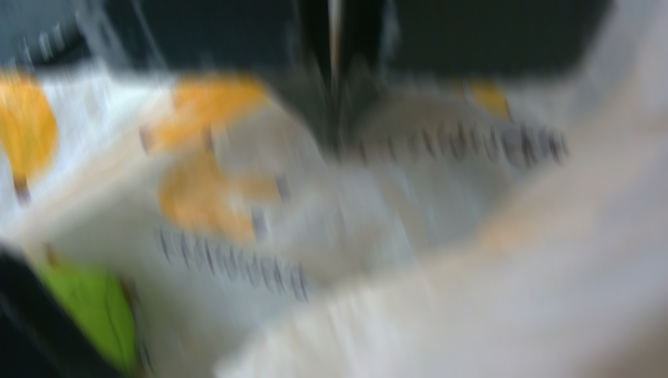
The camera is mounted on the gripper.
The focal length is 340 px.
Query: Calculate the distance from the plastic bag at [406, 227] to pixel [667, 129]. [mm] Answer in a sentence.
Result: The 3D distance between the plastic bag at [406, 227] and pixel [667, 129] comes to 96 mm.
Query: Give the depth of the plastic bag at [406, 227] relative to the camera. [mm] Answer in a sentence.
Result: Along the camera's viewing axis, the plastic bag at [406, 227] is 145 mm out.
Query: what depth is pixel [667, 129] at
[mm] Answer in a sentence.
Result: The depth of pixel [667, 129] is 118 mm.
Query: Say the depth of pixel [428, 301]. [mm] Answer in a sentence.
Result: Pixel [428, 301] lies at roughly 139 mm from the camera.
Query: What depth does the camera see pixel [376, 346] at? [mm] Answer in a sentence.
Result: In this image, the depth of pixel [376, 346] is roughly 141 mm.
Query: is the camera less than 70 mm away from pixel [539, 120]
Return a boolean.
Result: False
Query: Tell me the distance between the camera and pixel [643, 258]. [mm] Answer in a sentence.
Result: From where the picture was taken, pixel [643, 258] is about 119 mm away.
